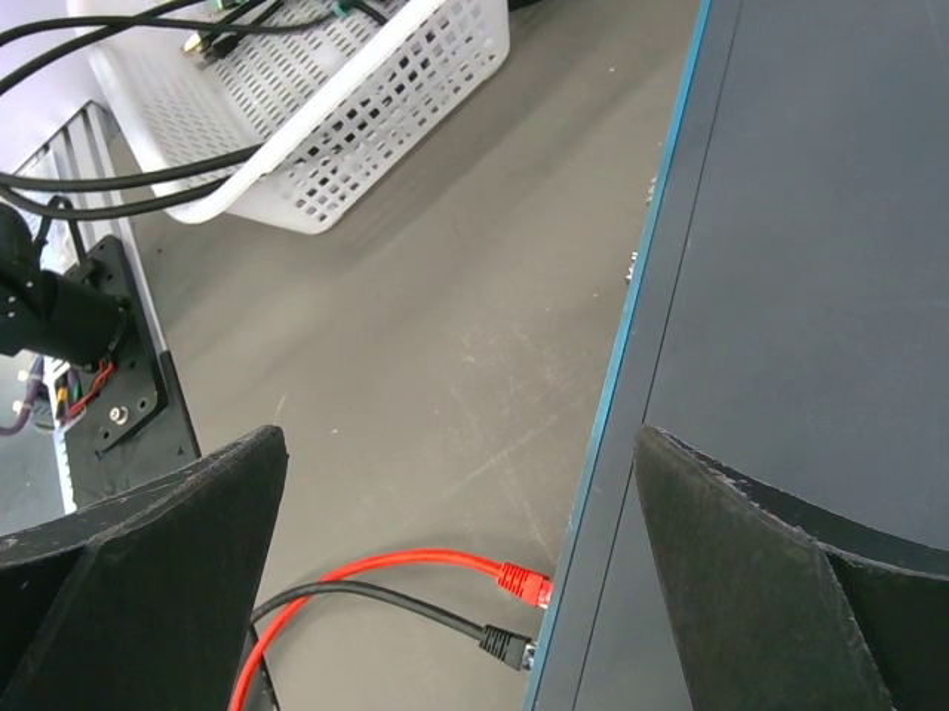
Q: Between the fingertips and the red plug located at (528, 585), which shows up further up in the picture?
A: the fingertips
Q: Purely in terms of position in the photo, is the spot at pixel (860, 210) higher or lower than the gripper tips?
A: higher
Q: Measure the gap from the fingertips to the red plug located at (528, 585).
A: about 14.0 centimeters
